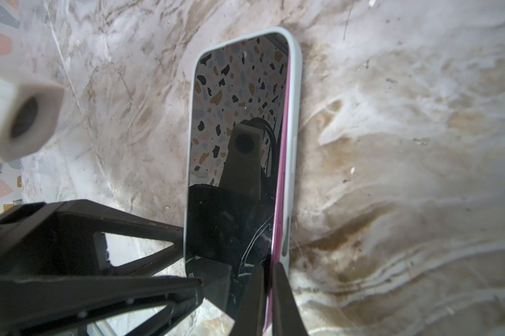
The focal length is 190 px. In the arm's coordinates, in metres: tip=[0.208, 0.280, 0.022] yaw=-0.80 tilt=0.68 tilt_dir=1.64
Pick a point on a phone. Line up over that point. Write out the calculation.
Phone: at (248, 72)
Where the gripper would land: (282, 257)
Gap right in the picture ≈ -0.019 m
Gap up in the picture ≈ 0.098 m
Picture right, in the arm's axes = (cos(yaw), sin(yaw)) = (cos(-0.80), sin(-0.80)) = (0.697, -0.717)
Picture up, in the arm's axes = (-sin(yaw), cos(yaw)) = (0.717, 0.697)
Move = gap right * picture right + gap up * picture up = -0.019 * (0.697, -0.717) + 0.098 * (0.717, 0.697) = (0.057, 0.082) m
Goal = tip + move = (0.208, 0.280) + (0.057, 0.082) = (0.265, 0.362) m
Length of the move = sqrt(0.057^2 + 0.082^2) = 0.100 m
Lined up before moving (within 0.02 m)? 0.100 >= 0.02, so no
